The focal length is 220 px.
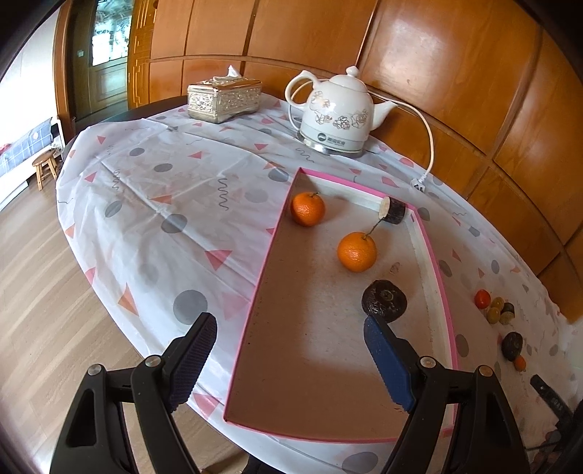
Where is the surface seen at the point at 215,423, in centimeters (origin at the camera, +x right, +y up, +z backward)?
(-5.9, -13.6, -13.5)

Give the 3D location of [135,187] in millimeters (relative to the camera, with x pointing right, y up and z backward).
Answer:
(-213, 91, -246)

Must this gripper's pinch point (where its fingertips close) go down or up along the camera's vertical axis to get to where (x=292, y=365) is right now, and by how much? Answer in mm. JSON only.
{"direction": "down", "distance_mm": 49}

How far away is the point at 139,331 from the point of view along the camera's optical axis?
0.162 metres

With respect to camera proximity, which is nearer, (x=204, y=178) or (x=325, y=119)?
(x=204, y=178)

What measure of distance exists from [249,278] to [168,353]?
0.414 ft

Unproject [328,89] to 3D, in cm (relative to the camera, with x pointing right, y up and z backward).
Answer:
(7.6, 31.7, -34.2)

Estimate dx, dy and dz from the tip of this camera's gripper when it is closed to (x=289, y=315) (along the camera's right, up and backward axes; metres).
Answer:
(0.001, -0.016, -0.050)

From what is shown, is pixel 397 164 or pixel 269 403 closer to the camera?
pixel 269 403

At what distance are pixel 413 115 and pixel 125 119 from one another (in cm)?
73.9

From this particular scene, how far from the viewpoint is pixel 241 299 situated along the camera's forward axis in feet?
0.599

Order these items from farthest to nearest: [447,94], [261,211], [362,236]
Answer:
[447,94]
[261,211]
[362,236]

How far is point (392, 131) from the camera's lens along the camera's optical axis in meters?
0.448

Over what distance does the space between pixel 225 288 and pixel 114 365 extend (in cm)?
13.9

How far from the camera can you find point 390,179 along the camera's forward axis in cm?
35.4

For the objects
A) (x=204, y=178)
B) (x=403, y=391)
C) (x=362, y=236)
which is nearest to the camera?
(x=403, y=391)

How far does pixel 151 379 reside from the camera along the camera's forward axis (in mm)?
57

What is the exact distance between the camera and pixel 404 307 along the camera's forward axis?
183mm

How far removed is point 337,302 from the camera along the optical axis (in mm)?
198

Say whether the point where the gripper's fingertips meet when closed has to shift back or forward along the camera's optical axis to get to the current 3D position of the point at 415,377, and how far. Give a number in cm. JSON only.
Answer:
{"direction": "back", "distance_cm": 6.9}

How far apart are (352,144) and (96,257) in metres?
0.471

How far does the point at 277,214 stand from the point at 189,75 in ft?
2.910

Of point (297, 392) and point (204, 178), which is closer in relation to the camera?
point (297, 392)

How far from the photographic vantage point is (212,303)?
0.175 m

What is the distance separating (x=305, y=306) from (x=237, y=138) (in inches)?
13.96

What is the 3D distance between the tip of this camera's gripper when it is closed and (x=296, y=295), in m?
0.063

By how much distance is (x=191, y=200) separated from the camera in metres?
0.249
